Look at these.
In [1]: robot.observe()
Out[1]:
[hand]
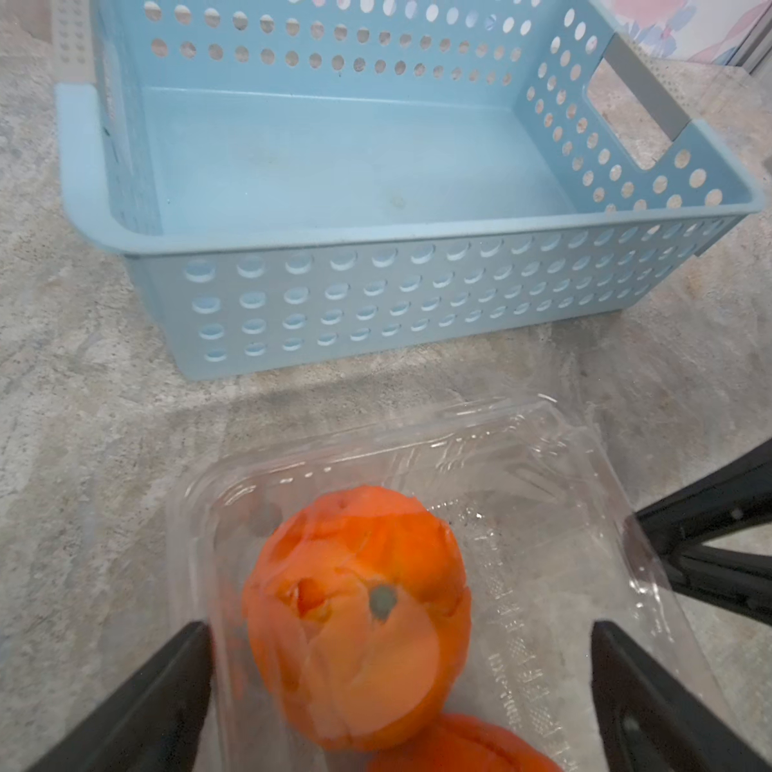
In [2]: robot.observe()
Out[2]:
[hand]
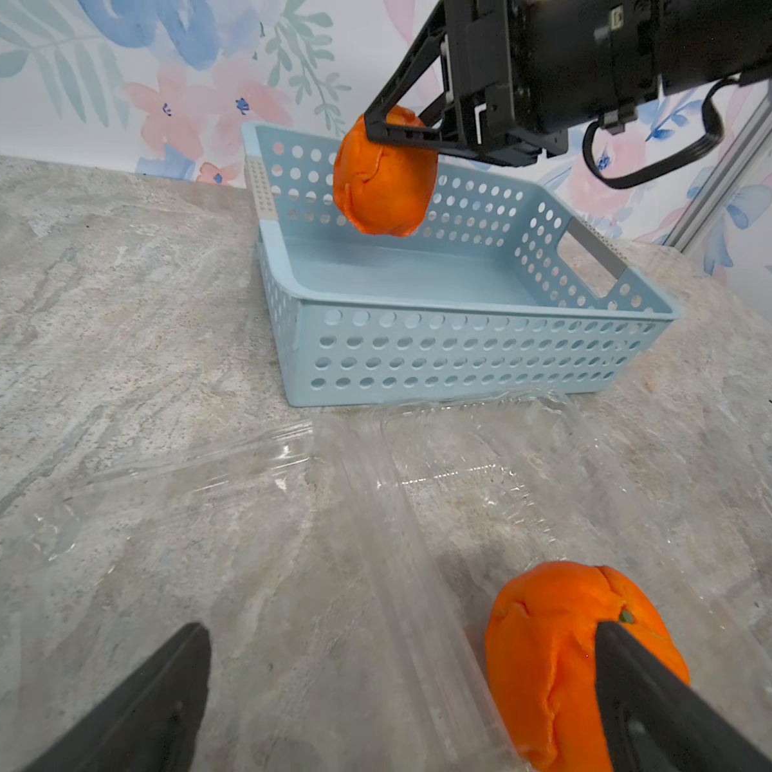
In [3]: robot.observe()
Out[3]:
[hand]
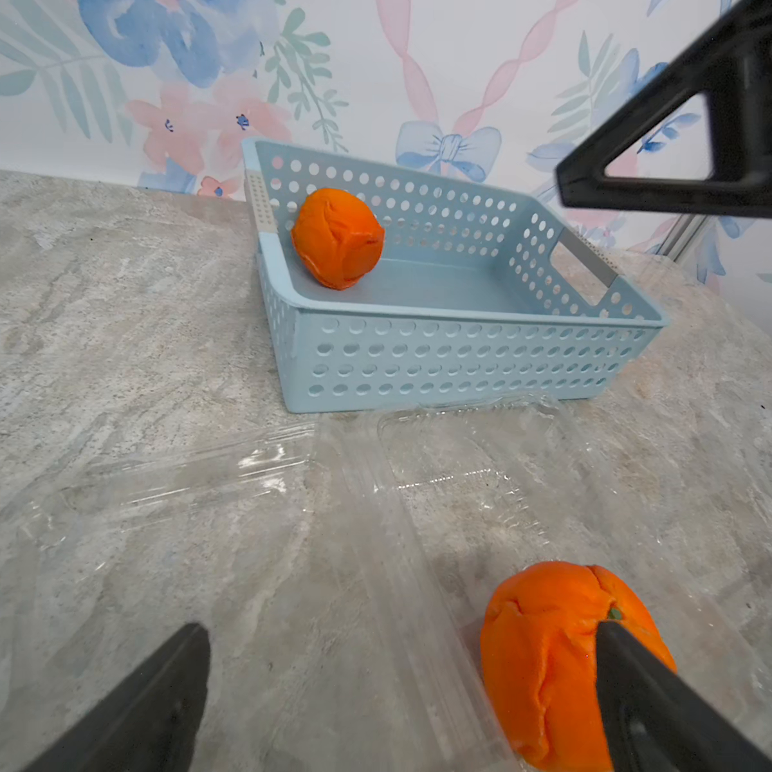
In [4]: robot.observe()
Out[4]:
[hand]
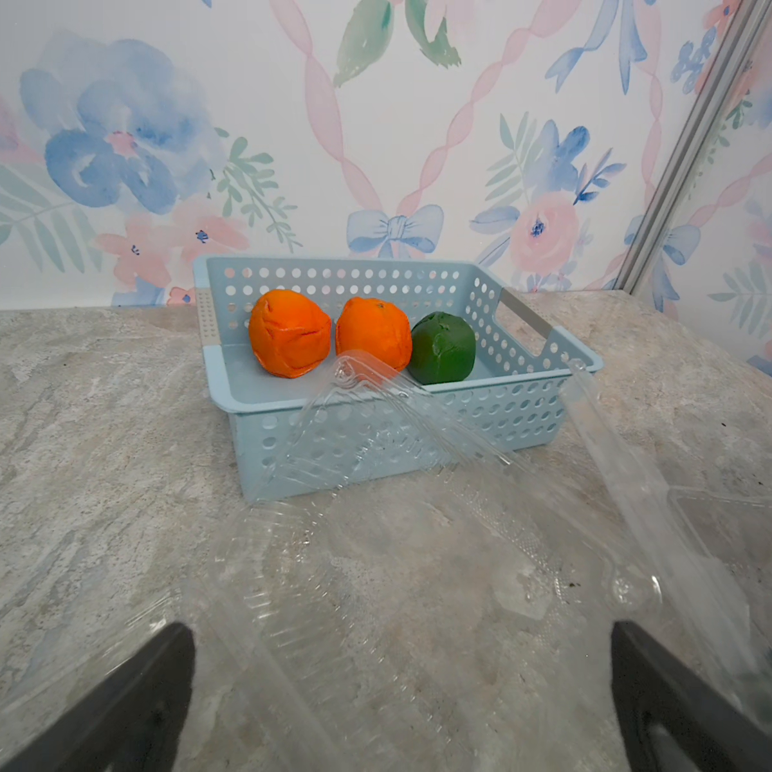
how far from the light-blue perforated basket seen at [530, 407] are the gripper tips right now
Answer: 10.8 inches
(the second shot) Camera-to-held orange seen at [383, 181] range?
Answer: 10.4 inches
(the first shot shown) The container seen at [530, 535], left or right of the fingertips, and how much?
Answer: right 2.2 inches
